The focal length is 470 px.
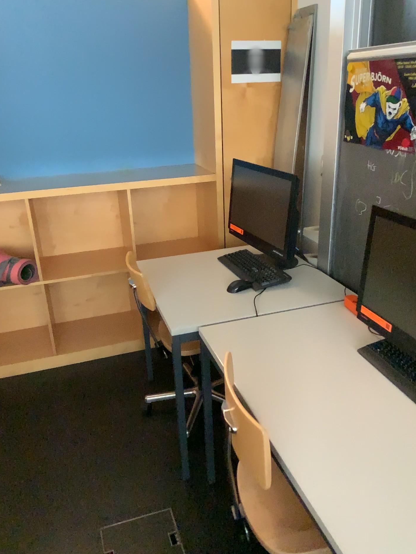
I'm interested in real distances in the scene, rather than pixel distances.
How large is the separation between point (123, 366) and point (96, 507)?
1.02 meters

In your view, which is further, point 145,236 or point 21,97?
point 145,236

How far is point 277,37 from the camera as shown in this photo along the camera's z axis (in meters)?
2.57

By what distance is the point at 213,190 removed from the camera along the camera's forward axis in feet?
9.30

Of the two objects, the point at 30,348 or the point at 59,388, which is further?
the point at 30,348

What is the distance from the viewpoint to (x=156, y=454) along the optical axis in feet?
7.04

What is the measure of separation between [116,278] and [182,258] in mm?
999

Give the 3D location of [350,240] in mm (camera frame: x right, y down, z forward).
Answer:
(600, -152, 1976)

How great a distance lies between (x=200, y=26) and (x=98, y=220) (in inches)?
52.1

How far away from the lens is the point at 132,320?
10.6ft

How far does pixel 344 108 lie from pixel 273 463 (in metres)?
1.36

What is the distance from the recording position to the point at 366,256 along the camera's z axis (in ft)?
5.16

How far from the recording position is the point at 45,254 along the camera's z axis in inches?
120

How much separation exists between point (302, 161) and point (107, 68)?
50.2 inches

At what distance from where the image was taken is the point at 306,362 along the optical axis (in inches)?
58.8

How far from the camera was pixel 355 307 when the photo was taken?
1.85 m

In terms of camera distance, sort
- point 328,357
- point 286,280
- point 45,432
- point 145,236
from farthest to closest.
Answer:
point 145,236
point 45,432
point 286,280
point 328,357

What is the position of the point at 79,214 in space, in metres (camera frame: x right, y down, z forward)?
(-0.83, -0.41, 3.03)

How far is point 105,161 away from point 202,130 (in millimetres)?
651

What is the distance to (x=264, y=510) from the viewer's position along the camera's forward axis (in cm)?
129

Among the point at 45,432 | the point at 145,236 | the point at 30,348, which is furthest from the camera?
the point at 145,236

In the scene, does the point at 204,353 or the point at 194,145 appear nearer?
the point at 204,353

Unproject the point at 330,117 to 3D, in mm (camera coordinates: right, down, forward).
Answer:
(628, -817, 2395)
